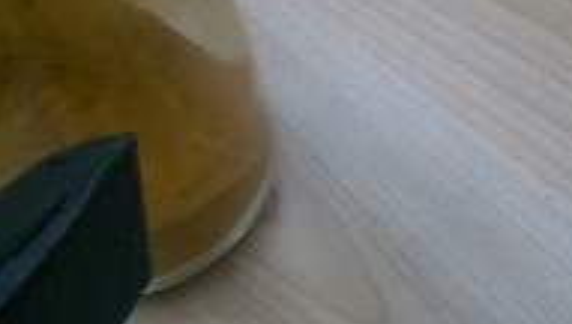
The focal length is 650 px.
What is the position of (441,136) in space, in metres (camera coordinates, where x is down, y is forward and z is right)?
(-0.008, 0.190, 0.046)

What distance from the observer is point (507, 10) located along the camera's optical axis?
214mm

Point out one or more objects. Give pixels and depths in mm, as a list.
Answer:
- jar (37,34): 109 mm

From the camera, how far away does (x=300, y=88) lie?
0.202 m

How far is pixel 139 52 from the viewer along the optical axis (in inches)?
4.76

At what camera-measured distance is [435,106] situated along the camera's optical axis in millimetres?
195

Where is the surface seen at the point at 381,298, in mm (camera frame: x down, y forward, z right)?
(34, 167, 25)

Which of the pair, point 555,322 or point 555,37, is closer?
point 555,322

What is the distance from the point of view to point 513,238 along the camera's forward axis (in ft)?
0.563

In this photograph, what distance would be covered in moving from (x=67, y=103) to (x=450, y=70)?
0.124 meters

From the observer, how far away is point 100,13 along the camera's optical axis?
0.112 m

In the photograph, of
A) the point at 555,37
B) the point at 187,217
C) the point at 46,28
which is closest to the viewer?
the point at 46,28

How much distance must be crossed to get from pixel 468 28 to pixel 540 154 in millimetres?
52

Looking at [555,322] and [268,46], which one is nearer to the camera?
[555,322]

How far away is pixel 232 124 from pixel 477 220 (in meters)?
0.073

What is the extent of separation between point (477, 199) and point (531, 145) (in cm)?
2.6

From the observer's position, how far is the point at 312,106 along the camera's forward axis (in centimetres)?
19.8

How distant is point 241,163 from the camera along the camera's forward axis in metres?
0.159
